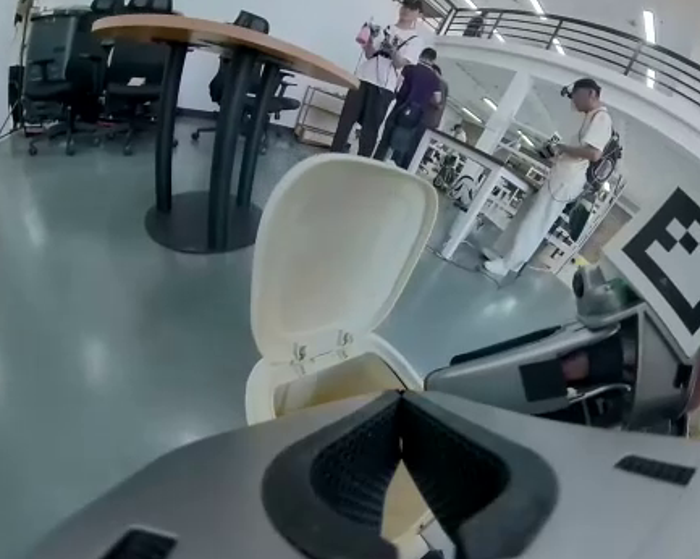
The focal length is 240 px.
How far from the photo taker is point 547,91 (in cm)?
236.1

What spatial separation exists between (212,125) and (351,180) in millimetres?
2885

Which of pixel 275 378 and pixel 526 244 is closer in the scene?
pixel 275 378

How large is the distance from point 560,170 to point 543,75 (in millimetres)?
2502

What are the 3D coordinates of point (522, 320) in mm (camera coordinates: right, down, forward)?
(1109, 276, 1324)

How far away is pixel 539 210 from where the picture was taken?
1390 mm

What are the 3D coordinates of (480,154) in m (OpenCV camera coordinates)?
(0.756, -0.759, 1.220)

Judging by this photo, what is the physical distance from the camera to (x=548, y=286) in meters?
2.059

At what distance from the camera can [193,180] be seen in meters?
1.284

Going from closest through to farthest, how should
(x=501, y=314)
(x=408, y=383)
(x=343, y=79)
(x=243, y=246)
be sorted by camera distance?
(x=408, y=383) < (x=343, y=79) < (x=243, y=246) < (x=501, y=314)

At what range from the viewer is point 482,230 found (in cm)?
259.7

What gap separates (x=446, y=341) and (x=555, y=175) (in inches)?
55.72

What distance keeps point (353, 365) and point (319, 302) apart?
138 mm

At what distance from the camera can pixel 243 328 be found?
28.99 inches

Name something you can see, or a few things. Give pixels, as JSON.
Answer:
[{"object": "tall table", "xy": [225, 33]}]

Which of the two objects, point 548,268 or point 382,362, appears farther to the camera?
point 548,268

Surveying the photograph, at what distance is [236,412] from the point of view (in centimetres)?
55.3

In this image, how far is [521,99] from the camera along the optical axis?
2.479m
